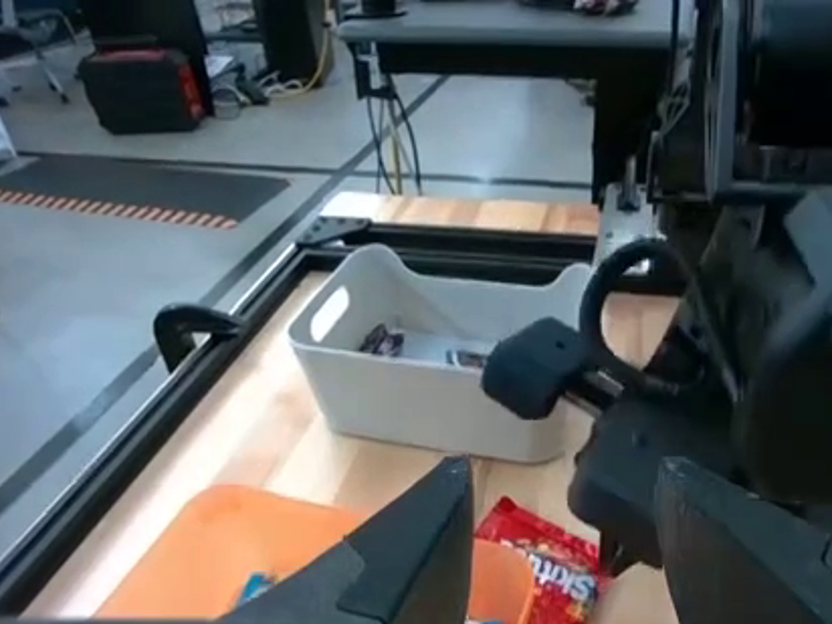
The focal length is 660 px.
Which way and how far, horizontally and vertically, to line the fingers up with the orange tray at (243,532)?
Approximately 15.0 cm to the left and 14.3 cm down.
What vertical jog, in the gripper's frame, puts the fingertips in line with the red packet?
Go 17.4 cm down.
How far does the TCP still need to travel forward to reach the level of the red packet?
22.3 cm along the approach axis.
